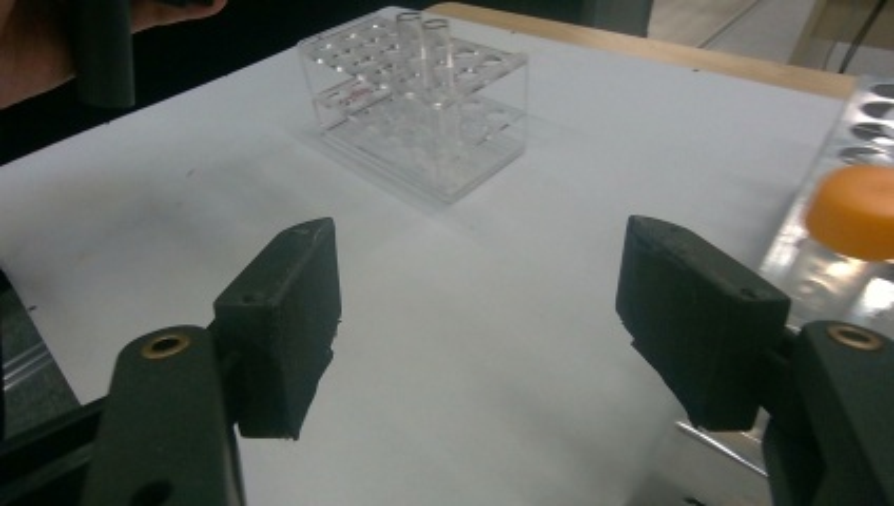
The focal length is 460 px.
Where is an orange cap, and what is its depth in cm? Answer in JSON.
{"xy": [857, 211], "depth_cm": 9.2}
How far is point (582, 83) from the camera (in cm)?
41.3
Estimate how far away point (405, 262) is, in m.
0.271
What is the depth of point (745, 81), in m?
0.390
